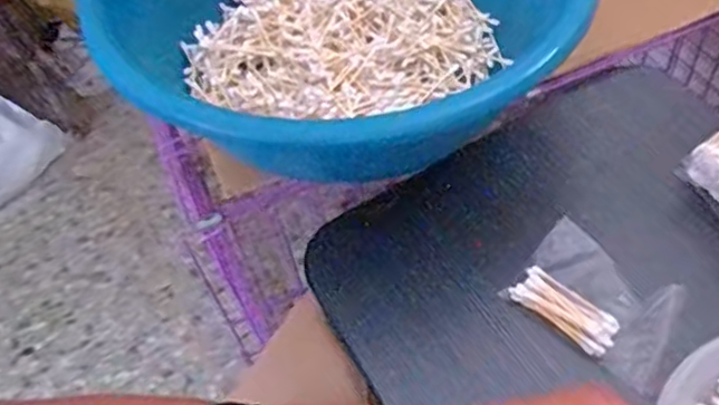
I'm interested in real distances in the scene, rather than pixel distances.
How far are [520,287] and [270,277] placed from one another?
0.671 meters

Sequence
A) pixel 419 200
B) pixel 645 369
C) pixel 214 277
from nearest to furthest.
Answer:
pixel 645 369 < pixel 419 200 < pixel 214 277

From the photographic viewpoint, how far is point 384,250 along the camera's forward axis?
0.612m

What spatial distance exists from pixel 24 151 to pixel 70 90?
0.584ft

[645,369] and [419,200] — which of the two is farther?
[419,200]

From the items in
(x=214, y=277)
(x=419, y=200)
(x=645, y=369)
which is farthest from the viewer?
(x=214, y=277)

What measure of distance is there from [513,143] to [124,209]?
762 millimetres

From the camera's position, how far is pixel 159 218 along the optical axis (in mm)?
1188

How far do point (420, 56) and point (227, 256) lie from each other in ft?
1.985

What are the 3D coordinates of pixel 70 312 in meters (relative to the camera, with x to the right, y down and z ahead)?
(-0.427, 0.160, 1.129)

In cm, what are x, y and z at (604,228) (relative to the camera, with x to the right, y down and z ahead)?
(21.6, 2.2, 62.4)

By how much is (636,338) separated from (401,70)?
303 millimetres

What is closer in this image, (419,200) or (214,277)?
(419,200)

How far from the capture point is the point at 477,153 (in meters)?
0.645

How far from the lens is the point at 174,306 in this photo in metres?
1.133

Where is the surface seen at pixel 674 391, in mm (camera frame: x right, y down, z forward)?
(191, 113, 435)

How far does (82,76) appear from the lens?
1.360m

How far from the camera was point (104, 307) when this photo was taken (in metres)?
1.135

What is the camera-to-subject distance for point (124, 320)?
1.124m

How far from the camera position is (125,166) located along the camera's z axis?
1237 mm

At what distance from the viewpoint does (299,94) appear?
60.2 cm

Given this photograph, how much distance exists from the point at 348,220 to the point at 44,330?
2.310 feet
